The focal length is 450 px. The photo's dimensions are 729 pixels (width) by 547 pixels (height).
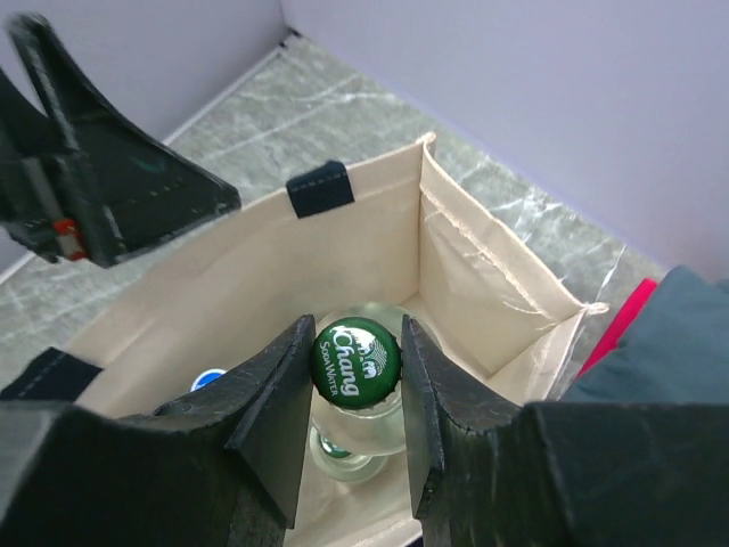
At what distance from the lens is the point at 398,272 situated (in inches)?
16.02

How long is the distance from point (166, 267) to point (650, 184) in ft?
1.444

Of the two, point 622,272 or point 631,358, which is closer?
point 631,358

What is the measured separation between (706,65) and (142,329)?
43.5cm

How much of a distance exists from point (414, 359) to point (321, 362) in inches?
0.90

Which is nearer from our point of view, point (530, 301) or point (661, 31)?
point (530, 301)

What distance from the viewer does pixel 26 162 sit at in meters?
0.194

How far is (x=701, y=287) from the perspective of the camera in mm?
426

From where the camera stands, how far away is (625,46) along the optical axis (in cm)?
36.4

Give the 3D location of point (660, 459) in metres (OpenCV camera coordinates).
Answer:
(0.021, 0.014, 0.032)

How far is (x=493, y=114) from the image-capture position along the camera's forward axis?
0.523m

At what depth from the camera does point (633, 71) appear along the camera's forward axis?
37.3cm

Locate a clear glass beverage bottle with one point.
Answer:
[357,393]

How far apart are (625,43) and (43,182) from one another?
0.417m

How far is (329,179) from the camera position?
0.873 ft

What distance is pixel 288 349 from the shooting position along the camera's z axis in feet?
0.355

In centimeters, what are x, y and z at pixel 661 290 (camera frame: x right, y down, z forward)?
(27.7, 1.8, 42.7)

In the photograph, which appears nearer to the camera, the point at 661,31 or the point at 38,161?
the point at 38,161
